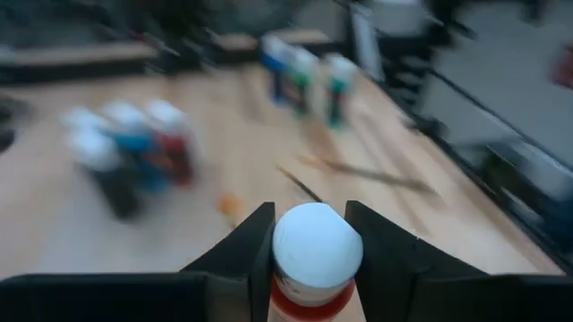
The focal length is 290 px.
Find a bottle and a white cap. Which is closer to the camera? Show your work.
Bottle: pixel (172, 133), depth: about 30.5 cm
White cap: pixel (317, 242), depth: about 8.6 cm
Depths: 8.6 < 30.5
Closer to the camera: white cap
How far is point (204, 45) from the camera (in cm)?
59.5
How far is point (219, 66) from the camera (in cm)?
61.0
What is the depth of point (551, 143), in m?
1.693
